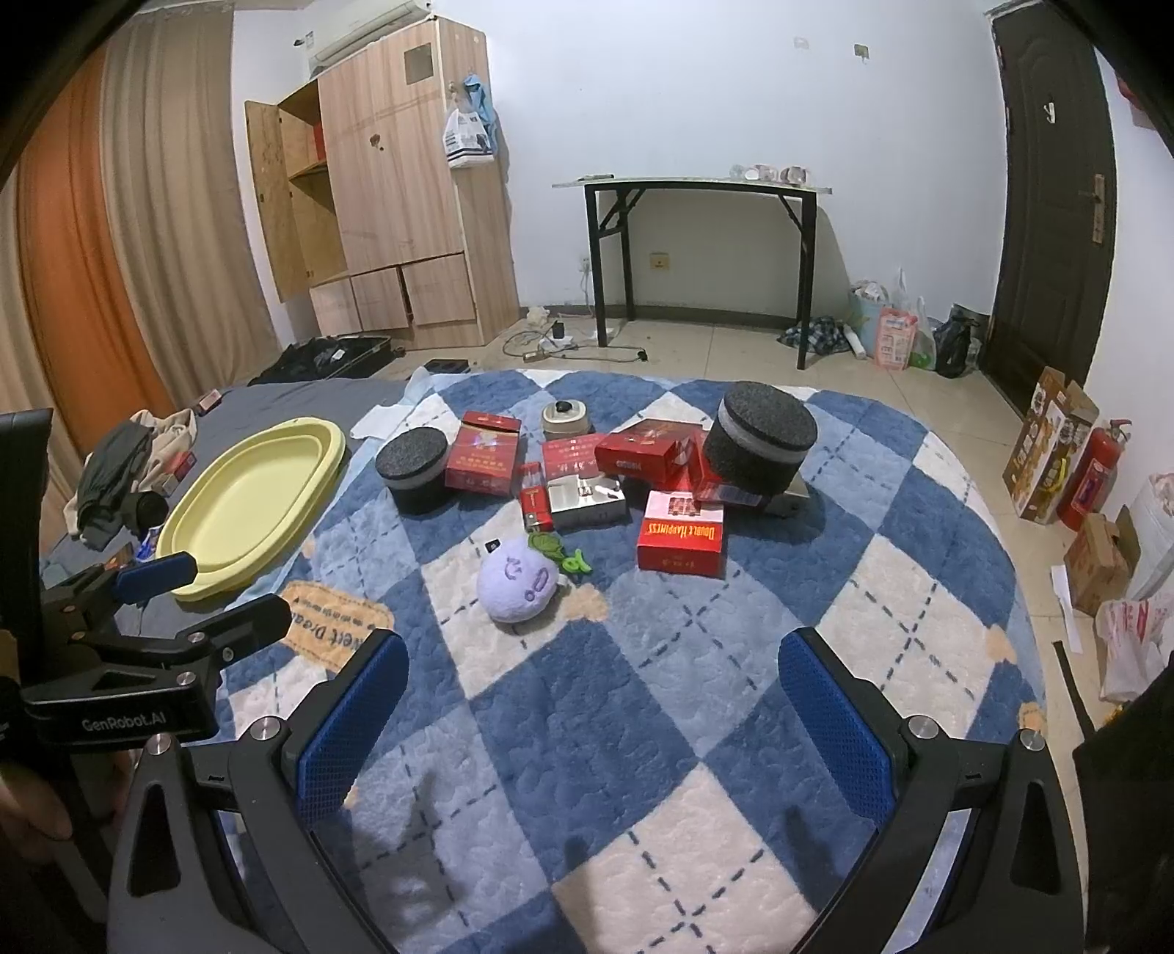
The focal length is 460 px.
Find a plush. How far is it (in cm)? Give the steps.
Pixel: (515, 581)
Endpoints: (486, 611), (543, 554)
Span in the image = √((543 - 486)² + (611 - 554)²) = 81 px
Actual span ≈ 5.6 cm
Depth = focal length × actual span / span in the image = 460 × 5.6 / 81 = 31.8 cm
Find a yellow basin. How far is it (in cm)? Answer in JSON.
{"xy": [246, 508], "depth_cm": 47.9}
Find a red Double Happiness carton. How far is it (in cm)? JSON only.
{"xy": [650, 452], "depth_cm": 36.3}
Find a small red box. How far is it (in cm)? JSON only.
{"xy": [483, 455], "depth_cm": 42.2}
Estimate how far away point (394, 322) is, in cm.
213.4
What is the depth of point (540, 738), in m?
0.252
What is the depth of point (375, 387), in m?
0.654
